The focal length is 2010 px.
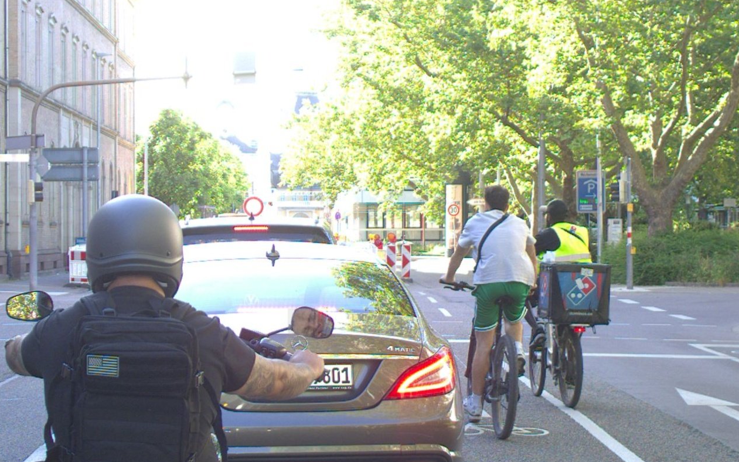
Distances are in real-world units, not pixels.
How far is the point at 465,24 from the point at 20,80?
17.7 meters

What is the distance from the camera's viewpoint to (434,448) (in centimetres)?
958

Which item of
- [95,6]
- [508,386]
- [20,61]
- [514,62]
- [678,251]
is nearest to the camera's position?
[508,386]

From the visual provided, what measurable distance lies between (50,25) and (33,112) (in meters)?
4.67

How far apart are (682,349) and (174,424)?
2199cm

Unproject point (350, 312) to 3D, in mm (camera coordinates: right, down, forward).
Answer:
(-92, 403, 9979)

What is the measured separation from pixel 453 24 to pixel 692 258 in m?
19.0

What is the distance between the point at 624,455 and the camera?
13.7m

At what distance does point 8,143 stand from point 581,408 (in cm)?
4223

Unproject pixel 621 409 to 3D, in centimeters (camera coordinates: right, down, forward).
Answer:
(215, 151, 1716)

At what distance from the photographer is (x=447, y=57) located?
76437 millimetres

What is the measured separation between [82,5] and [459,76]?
13774 millimetres

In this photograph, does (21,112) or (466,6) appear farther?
(466,6)

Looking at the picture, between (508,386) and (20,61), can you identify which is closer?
(508,386)

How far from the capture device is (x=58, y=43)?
218ft

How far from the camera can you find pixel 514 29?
2371 inches

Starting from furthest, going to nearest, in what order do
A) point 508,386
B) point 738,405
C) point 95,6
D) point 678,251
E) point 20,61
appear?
1. point 95,6
2. point 20,61
3. point 678,251
4. point 738,405
5. point 508,386

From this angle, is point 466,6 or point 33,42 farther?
point 466,6

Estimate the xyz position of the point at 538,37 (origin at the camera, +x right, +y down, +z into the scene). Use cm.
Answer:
(504, -575, 6017)

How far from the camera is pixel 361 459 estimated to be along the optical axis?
370 inches

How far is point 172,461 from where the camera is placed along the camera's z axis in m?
4.89

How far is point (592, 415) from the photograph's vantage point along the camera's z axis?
54.3ft

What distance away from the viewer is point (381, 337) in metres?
9.77
